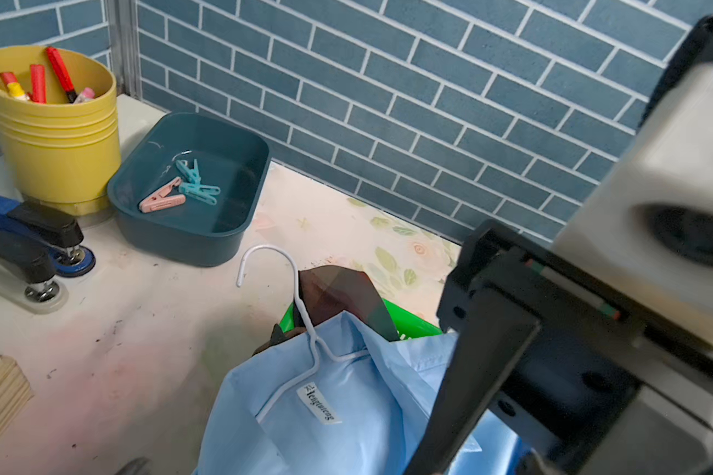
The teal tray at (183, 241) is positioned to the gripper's left.
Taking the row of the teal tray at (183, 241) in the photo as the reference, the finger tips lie below it.
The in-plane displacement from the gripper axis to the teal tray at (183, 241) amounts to 0.173 m left and 0.094 m down.
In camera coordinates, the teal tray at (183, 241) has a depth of 0.424 m.
